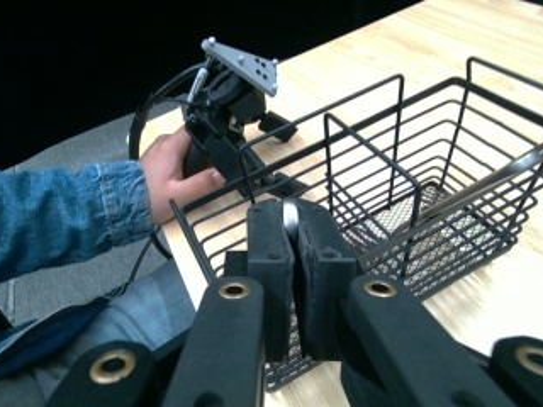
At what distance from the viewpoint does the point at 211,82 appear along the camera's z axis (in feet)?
1.055

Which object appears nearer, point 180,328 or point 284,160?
point 284,160

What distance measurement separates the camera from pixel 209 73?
32.2 centimetres

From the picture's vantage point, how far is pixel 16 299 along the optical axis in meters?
1.130

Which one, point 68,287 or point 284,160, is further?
point 68,287

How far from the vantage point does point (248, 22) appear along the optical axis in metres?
1.255

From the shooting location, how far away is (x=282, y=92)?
1.609 feet

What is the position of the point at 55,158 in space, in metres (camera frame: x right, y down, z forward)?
(-0.847, -0.176, 1.395)

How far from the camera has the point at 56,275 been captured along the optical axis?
1.170 m

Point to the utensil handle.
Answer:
[289, 217]

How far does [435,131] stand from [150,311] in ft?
1.162

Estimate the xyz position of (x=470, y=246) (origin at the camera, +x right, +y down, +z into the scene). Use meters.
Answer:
(0.156, 0.034, 0.296)

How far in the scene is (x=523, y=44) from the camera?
0.474 meters

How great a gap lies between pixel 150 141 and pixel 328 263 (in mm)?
425

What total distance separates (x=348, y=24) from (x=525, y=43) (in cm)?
110.6

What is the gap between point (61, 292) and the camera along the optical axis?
1.123 metres

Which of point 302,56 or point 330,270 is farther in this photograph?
point 302,56

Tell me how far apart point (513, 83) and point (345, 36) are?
9.51 inches
